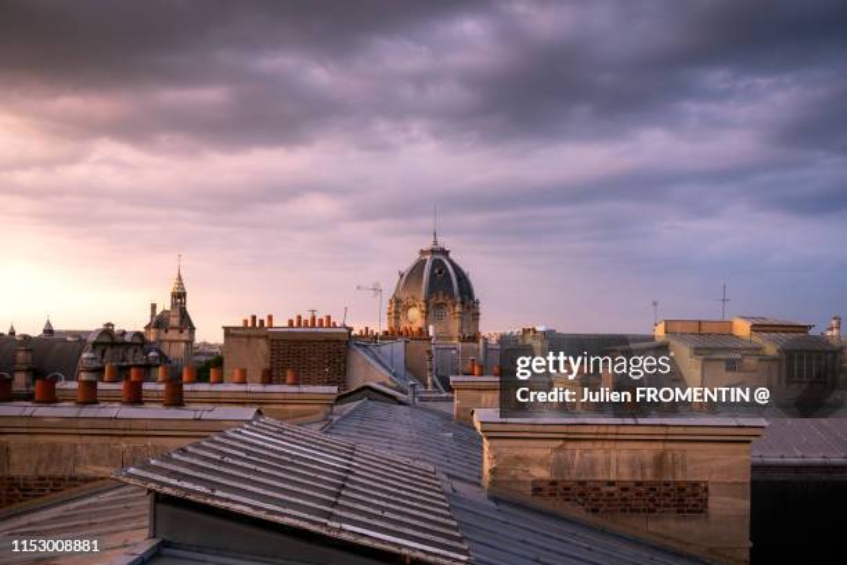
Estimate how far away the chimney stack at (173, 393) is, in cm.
1206.2
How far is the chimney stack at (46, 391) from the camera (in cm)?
1185.2
